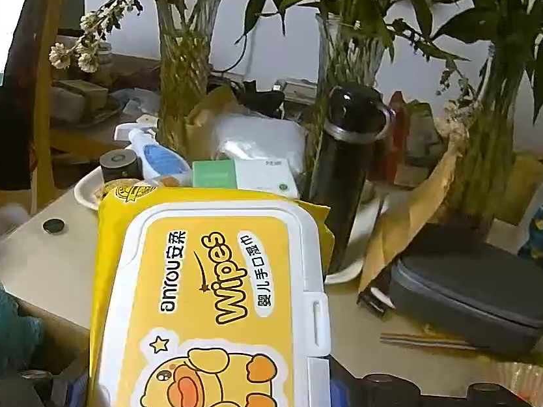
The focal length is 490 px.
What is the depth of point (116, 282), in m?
0.132
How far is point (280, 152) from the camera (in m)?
0.703
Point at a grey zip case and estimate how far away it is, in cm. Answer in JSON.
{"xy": [468, 299], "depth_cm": 48.1}
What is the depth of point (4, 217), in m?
0.955
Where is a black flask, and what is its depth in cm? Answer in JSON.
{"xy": [347, 157], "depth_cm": 52.9}
